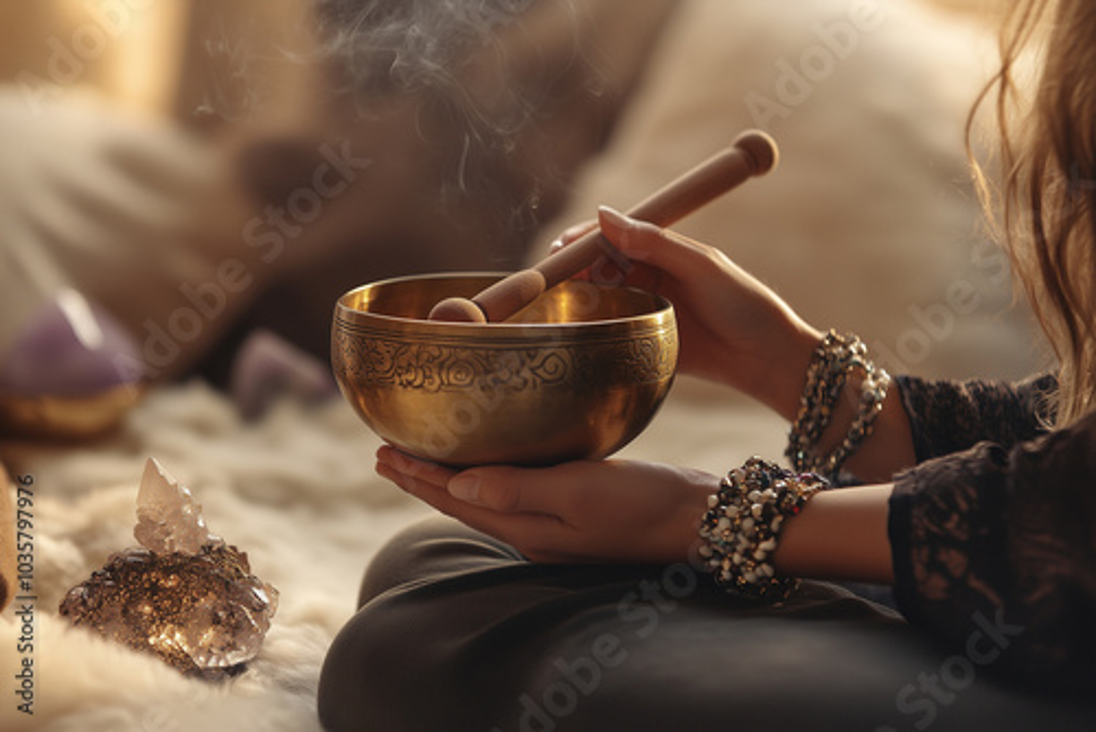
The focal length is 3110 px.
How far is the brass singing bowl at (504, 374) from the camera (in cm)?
123.0
